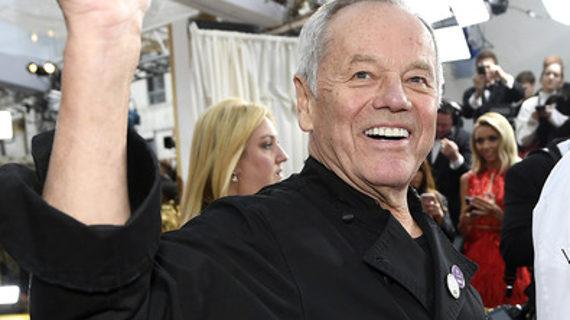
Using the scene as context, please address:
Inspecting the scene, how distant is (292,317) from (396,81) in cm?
41

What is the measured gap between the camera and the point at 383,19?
42.8 inches

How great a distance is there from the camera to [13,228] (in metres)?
0.68

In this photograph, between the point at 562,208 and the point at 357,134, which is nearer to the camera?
the point at 357,134

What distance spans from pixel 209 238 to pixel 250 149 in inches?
69.4

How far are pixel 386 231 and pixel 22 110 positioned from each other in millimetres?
16919

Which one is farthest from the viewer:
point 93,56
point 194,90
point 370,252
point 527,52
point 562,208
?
point 527,52

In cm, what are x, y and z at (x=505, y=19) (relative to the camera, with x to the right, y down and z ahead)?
(424, -271, 1379)

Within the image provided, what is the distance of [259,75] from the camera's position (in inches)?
324

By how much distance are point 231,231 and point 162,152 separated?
17.1 metres

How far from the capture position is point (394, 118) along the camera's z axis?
1.08m

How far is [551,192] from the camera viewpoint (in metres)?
1.49

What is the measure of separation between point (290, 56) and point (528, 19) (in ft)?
22.4

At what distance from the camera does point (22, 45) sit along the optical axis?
1379 cm

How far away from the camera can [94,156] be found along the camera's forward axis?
2.26 feet

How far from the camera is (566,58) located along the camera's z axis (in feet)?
43.1

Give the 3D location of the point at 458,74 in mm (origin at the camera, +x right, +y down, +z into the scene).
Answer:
(3030, -1507, 12660)

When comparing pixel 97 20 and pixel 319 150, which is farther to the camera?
pixel 319 150

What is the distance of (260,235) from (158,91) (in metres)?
17.9

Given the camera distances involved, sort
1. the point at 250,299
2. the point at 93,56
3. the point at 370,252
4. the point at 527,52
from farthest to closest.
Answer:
the point at 527,52 → the point at 370,252 → the point at 250,299 → the point at 93,56

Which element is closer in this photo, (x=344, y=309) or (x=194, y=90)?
(x=344, y=309)

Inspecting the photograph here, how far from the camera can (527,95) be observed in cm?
664

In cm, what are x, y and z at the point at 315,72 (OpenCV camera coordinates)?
(5, -13, 113)
